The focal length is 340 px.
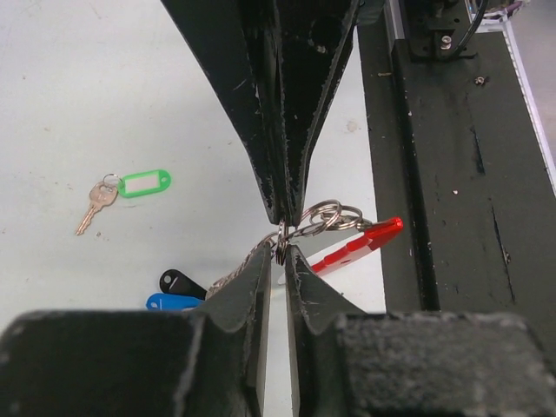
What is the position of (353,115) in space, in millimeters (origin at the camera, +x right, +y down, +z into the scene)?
(72, -96, 341)

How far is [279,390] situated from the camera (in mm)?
255

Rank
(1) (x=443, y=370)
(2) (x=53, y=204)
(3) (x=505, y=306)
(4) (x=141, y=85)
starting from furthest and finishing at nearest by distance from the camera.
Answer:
(4) (x=141, y=85) > (2) (x=53, y=204) > (3) (x=505, y=306) > (1) (x=443, y=370)

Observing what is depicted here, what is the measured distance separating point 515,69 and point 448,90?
81 mm

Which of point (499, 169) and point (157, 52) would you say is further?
point (157, 52)

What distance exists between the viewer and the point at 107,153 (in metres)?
0.328

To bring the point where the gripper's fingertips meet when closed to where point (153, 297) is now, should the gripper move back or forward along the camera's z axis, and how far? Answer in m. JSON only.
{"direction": "forward", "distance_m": 0.120}

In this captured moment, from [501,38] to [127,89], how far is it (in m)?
0.407

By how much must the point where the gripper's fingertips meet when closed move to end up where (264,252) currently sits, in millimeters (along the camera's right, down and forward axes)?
(-5, -2, -17)

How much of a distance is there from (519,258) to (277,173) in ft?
0.872

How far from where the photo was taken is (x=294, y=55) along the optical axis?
83 mm

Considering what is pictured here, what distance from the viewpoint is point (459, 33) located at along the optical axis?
36.2 cm

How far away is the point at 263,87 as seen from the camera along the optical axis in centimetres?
9.6

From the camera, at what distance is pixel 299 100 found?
0.093 m

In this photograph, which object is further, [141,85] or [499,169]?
[141,85]

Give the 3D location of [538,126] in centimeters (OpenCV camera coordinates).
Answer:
(25.2, -8.3, 32.9)

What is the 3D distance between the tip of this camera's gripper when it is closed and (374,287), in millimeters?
161

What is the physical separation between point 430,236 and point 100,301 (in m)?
0.285

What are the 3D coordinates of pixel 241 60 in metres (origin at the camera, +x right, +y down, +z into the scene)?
(-0.010, -0.039, 0.087)

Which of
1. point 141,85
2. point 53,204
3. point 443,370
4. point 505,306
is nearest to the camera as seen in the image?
point 443,370

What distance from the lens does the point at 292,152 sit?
0.354ft

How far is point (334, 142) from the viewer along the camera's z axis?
0.330 meters

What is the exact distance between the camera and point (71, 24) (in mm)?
388

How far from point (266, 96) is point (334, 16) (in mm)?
30

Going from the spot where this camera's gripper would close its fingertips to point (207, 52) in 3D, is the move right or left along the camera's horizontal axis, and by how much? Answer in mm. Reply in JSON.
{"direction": "left", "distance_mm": 17}

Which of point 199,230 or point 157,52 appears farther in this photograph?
point 157,52

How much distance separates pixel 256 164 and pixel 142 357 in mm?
88
